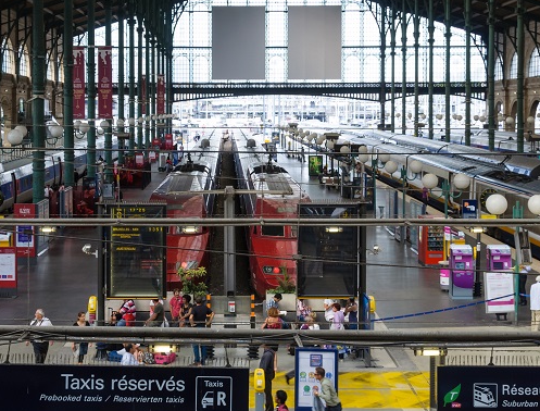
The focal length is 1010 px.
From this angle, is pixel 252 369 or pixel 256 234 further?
pixel 256 234

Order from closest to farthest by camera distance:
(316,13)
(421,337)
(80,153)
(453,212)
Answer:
(421,337), (453,212), (80,153), (316,13)

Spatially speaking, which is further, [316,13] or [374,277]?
[316,13]

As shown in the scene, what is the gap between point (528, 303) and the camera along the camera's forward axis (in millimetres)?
23121

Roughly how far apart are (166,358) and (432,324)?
19.8 feet

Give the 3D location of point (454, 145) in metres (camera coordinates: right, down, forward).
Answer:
(10.21, -3.33, 56.16)

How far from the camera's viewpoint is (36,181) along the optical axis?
30866mm

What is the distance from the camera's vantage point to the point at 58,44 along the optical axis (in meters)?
77.2

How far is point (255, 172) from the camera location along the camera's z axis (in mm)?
34454

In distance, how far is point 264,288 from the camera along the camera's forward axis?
22534mm

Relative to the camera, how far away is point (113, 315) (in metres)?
17.9

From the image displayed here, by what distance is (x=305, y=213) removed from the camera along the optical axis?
22.4 metres

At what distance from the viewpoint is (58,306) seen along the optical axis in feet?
76.5

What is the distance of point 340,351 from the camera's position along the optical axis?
62.9 ft

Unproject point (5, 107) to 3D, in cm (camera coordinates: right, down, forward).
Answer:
(-1703, -634, 6465)

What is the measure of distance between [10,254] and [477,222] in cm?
1776

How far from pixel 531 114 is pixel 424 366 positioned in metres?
63.6

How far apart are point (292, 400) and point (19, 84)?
5462cm

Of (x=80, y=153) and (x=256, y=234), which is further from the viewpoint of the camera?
(x=80, y=153)

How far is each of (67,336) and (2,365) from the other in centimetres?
172

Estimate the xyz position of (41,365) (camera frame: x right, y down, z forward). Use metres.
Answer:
(-2.15, 1.51, 9.42)

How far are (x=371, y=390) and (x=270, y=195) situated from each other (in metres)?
9.23

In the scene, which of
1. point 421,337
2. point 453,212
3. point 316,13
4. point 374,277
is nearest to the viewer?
point 421,337
